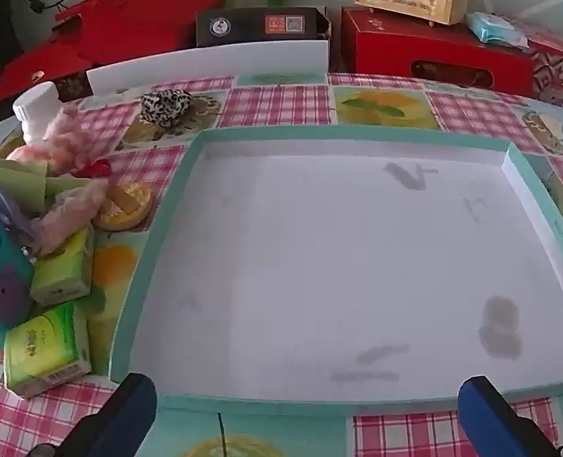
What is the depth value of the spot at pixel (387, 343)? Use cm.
18.7 cm

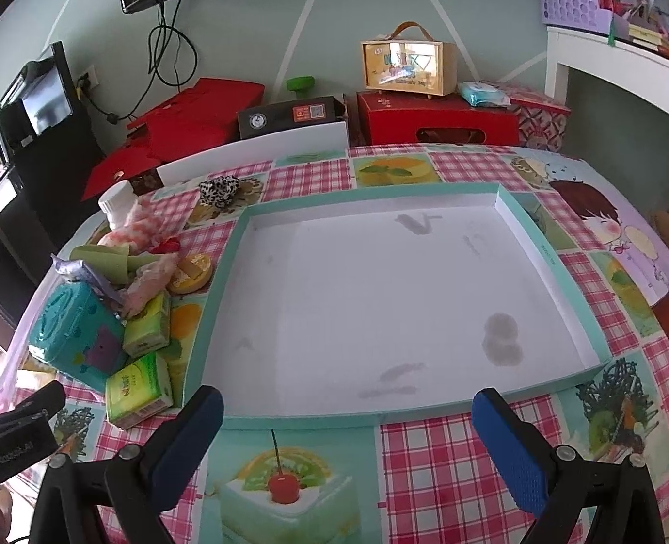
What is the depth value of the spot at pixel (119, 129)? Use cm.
69.8 cm

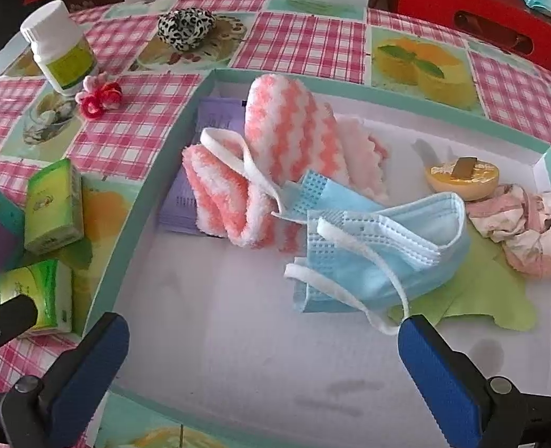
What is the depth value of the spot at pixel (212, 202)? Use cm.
16.9 cm

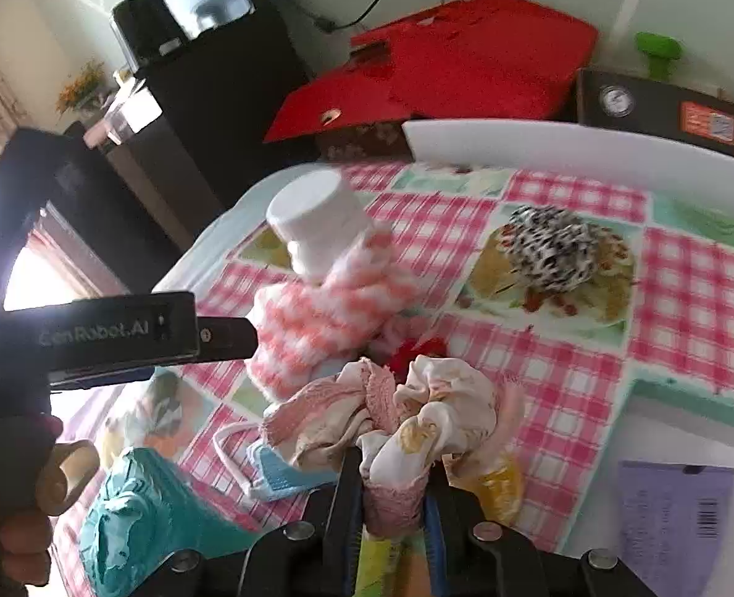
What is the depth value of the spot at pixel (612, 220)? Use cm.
24.1 cm

